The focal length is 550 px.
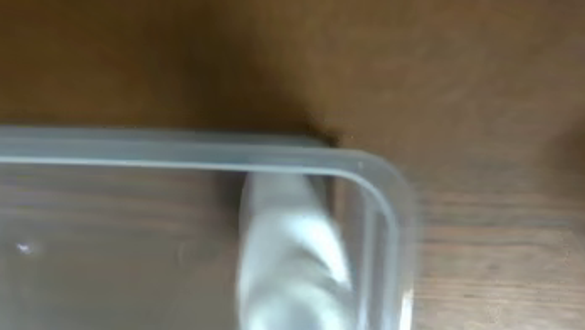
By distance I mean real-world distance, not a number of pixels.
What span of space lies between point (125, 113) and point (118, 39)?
33mm

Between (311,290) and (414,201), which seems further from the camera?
(414,201)

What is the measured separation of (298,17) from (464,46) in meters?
0.073

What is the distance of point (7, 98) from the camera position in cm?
24.8

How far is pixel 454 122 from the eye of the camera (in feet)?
0.831

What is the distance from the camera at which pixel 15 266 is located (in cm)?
26.4

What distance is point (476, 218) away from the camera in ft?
0.860

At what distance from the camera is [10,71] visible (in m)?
0.245

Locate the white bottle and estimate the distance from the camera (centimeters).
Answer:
(289, 312), 14.0 centimeters

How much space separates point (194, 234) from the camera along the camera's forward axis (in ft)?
0.859

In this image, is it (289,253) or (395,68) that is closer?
(289,253)

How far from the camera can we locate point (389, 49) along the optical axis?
0.810 ft

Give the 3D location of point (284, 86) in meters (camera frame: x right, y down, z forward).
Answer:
(-0.004, -0.035, 0.249)

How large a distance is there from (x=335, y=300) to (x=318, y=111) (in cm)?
11.7

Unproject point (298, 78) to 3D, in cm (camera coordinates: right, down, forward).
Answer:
(0.2, -3.8, 24.8)

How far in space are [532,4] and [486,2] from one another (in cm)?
1.9

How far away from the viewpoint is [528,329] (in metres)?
0.274

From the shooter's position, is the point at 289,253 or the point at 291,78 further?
the point at 291,78
